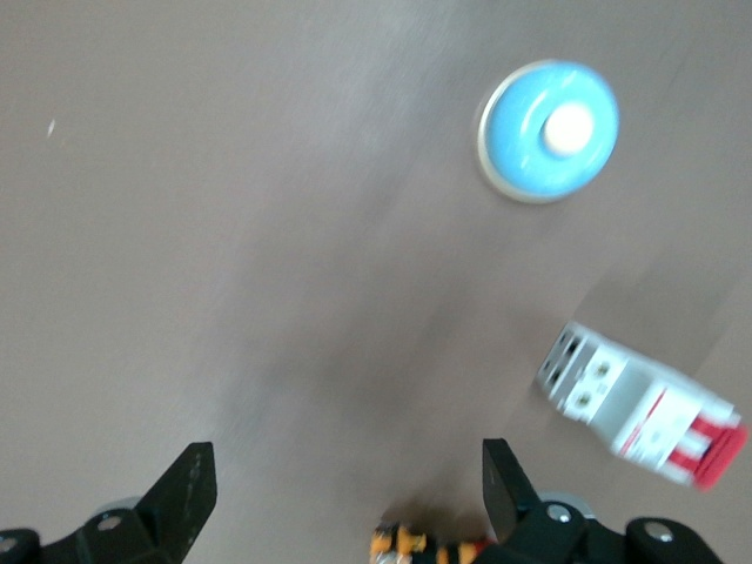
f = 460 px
If the blue bell were moved halfway toward the orange push-button at column 423, row 545, would it then be left of the orange push-button at column 423, row 545 in the camera's view?
(A) no
(B) yes
=> A
Because of the blue bell, which side of the frame is the risky lane, right or left?
(A) right
(B) left
=> A
Viewed upside down, would the orange push-button at column 423, row 545 look lower in the photo than the blue bell?
(A) yes
(B) no
=> B
As the camera sees it, on which side, left or right, is the orange push-button at column 423, row 545 free to be touched without a sideways swipe also catching the circuit breaker?
(A) right
(B) left
=> B
To get the circuit breaker more centred, should the arm rotate the camera a bit right?
(A) no
(B) yes
=> B
Trimming the image upward from its lower edge, which of the orange push-button at column 423, row 545 or the circuit breaker is the last to be trimmed off?
(A) the circuit breaker
(B) the orange push-button
=> A
